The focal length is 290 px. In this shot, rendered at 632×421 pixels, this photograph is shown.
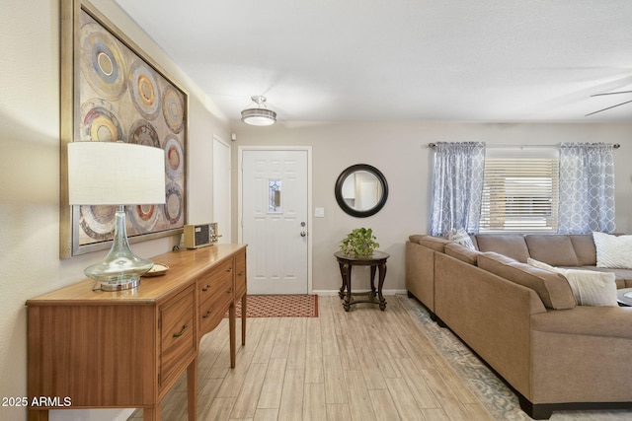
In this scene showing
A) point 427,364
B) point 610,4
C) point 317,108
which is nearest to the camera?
point 610,4

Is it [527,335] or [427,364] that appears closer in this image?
[527,335]

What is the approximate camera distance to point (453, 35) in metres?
1.96

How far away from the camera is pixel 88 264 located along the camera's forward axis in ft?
4.69

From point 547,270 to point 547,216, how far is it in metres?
2.69

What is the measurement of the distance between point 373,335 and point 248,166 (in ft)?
8.64

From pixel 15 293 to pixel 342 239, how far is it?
328cm

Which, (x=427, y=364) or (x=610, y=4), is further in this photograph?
(x=427, y=364)

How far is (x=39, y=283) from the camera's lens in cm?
117

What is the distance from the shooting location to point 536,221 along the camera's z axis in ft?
13.1

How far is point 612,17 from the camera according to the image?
69.7 inches

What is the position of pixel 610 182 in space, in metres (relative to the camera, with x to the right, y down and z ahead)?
(3.89, -0.37, 3.83)

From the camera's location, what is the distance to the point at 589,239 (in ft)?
12.2

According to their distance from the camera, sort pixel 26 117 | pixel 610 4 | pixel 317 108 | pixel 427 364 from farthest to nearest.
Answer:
pixel 317 108 → pixel 427 364 → pixel 610 4 → pixel 26 117

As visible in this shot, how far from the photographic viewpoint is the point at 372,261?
3.31m

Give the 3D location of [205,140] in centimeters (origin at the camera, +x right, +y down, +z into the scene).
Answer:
(-114, -72, 299)

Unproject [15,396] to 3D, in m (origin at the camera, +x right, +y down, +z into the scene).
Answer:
(-1.10, 0.69, 1.06)

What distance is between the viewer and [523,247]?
3.64m

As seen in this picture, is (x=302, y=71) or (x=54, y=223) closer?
(x=54, y=223)

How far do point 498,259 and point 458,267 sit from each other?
1.38 ft

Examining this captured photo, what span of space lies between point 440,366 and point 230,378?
158 cm

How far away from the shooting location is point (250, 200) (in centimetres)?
399

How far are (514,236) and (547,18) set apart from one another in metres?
2.73
